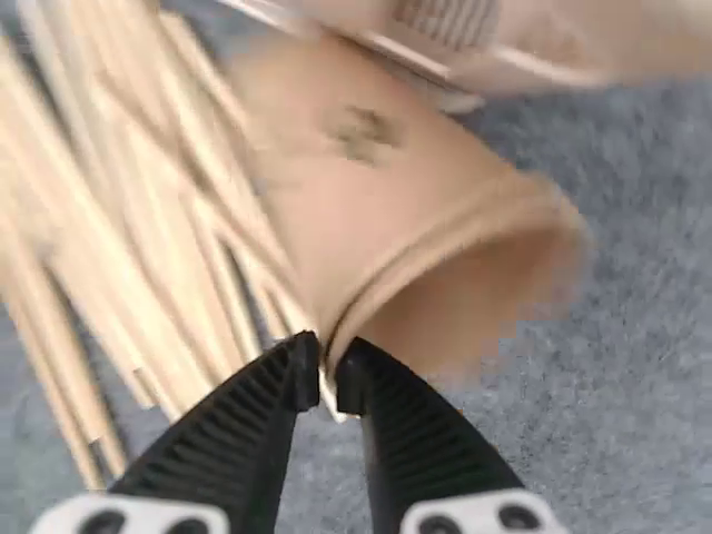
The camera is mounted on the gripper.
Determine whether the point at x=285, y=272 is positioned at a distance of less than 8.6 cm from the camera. no
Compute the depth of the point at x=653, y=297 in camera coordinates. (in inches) roughly 8.6 in
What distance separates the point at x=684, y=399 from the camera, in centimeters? roughly 23.4 cm
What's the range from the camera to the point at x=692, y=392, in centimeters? roughly 23.3 cm
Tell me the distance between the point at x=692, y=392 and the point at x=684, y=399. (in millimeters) roughly 5 mm
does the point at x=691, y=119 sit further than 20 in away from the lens no
